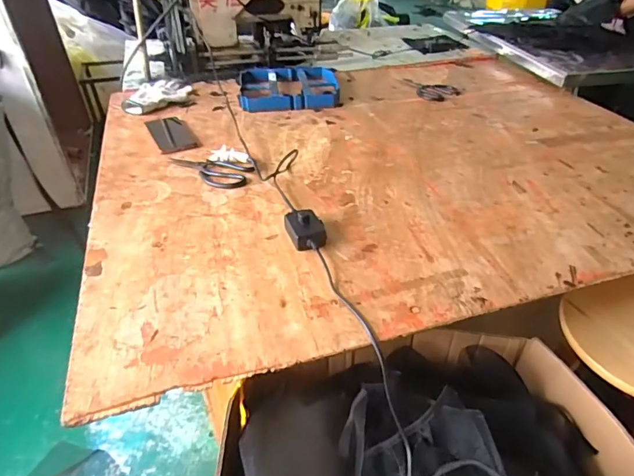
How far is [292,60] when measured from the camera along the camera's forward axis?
56.43 inches

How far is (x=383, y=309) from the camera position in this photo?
590mm

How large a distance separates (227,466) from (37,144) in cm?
187.2

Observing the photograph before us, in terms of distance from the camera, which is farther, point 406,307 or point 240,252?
point 240,252

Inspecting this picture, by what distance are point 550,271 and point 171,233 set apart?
59.4 centimetres

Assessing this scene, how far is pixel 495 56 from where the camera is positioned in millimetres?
1524

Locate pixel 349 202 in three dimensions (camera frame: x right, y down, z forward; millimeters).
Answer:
(60, -64, 799)

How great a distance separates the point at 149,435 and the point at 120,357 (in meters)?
0.84

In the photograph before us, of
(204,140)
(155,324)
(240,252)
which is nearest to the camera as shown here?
(155,324)

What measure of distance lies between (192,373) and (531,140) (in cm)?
87.2

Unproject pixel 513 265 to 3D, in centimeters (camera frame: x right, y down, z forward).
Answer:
(29.8, 4.1, 65.5)

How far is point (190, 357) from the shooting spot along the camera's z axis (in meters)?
0.54

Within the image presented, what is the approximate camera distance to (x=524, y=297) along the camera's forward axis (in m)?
0.60

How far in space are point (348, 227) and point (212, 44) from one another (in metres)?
1.03

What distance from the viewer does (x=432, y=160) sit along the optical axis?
90.7 cm

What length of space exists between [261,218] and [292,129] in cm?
36.1

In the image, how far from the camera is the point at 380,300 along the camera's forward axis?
0.60 metres

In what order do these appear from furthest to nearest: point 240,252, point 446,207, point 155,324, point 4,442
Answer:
point 4,442, point 446,207, point 240,252, point 155,324

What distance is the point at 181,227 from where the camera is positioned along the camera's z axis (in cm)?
75.4

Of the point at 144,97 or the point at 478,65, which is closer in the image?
the point at 144,97

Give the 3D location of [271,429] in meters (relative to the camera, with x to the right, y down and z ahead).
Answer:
(-0.068, 0.293, 0.689)

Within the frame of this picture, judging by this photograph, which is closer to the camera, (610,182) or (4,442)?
(610,182)

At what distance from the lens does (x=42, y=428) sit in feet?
4.29
